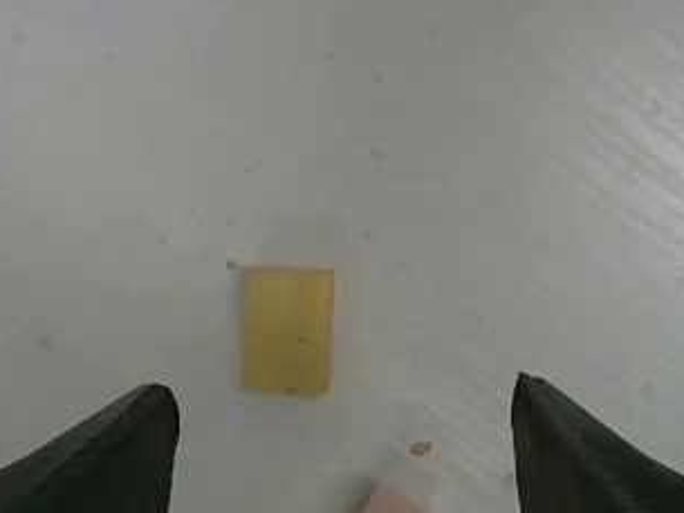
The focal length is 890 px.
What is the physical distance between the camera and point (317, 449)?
235 mm

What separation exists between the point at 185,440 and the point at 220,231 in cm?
5.7

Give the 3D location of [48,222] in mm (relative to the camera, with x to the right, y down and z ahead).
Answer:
(-80, -9, 244)

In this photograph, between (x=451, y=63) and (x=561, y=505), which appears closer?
(x=561, y=505)

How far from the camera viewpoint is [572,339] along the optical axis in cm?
22.8

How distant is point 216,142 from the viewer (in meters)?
0.239

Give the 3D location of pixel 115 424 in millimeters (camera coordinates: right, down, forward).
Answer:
(-30, 23, 120)

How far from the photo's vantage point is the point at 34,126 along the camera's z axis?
245 mm

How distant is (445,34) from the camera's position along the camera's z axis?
23.2cm

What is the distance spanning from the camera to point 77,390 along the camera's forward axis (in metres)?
0.243

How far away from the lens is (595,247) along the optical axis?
22.7cm

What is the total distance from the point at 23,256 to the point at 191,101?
2.47 inches

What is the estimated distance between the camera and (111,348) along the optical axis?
24.2cm

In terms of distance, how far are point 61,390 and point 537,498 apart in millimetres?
159

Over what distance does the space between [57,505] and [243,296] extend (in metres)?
0.145

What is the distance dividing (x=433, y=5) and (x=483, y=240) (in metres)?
0.063

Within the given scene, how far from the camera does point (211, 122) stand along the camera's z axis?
239 mm

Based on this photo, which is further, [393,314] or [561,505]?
[393,314]

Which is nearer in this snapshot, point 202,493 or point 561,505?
point 561,505

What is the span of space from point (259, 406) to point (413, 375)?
4.2cm

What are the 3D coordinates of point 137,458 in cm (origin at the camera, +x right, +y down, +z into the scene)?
(-2.9, 2.8, 12.4)
